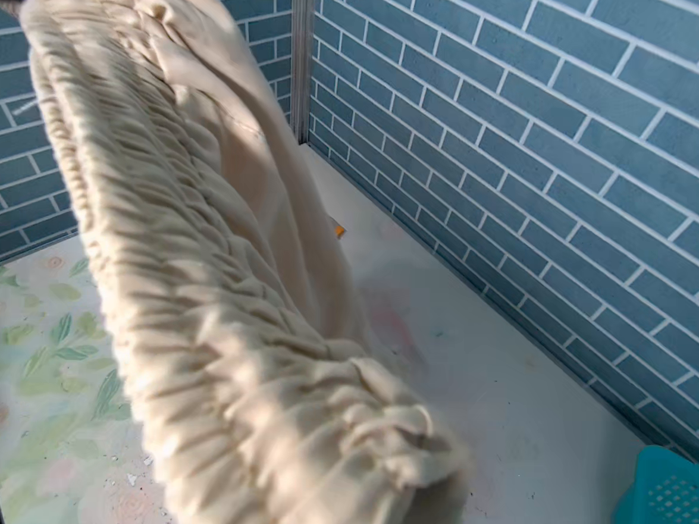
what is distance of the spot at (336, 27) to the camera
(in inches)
30

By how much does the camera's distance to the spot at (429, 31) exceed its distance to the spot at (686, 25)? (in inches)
9

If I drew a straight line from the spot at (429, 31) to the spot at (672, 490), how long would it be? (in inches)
26

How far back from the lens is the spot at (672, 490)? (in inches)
19

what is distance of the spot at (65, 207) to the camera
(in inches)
28

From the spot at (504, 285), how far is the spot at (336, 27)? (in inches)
21

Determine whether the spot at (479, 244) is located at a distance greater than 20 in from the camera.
yes

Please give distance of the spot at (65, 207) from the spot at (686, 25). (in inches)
36

